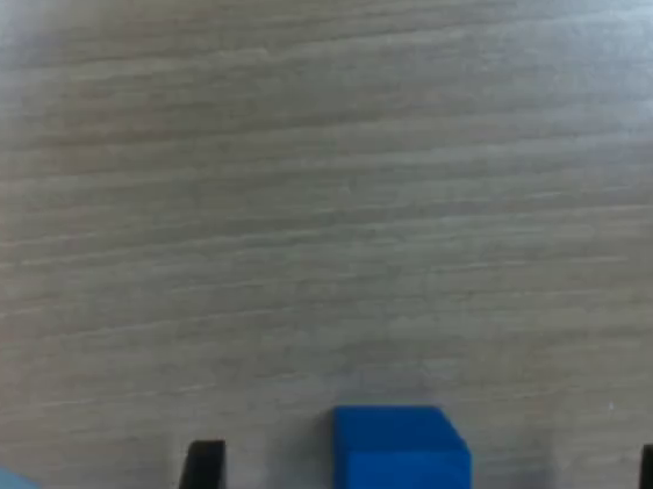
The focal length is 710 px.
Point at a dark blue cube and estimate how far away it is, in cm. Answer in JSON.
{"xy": [390, 447], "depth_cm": 14.6}
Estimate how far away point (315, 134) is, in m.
0.162
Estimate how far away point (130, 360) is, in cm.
16.6
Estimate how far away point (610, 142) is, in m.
0.164
